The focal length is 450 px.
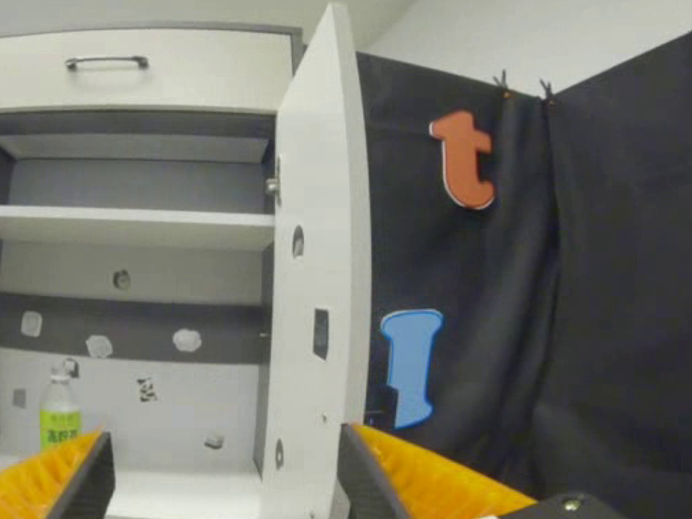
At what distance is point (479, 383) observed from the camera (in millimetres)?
1015

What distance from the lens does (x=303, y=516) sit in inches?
12.08

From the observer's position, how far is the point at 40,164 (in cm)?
64.0

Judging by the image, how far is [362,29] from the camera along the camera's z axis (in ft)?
7.60

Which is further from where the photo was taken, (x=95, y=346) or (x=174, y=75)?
(x=95, y=346)

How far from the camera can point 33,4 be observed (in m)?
1.48

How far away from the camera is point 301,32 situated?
1.899 feet

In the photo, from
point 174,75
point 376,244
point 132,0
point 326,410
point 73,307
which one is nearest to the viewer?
point 326,410

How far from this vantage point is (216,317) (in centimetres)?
73.1

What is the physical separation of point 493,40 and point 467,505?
1854 mm

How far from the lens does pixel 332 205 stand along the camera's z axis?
317 millimetres

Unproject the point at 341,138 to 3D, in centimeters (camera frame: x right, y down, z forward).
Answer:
(0.0, -9.4, 29.5)

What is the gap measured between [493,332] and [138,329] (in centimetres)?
80.6

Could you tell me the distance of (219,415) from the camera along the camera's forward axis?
0.72 m

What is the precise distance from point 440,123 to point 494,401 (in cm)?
78.1

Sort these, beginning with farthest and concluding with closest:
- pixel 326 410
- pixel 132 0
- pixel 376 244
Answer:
pixel 132 0 > pixel 376 244 > pixel 326 410

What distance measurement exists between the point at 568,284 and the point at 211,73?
1.02m

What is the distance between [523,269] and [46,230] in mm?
1043

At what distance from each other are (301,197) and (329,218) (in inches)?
3.78

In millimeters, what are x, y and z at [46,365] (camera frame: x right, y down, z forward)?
(-509, 221, 617)

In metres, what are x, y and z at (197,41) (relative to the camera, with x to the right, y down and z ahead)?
(-0.187, -0.349, 0.523)

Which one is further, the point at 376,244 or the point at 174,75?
the point at 376,244

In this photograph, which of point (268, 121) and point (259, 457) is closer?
point (268, 121)
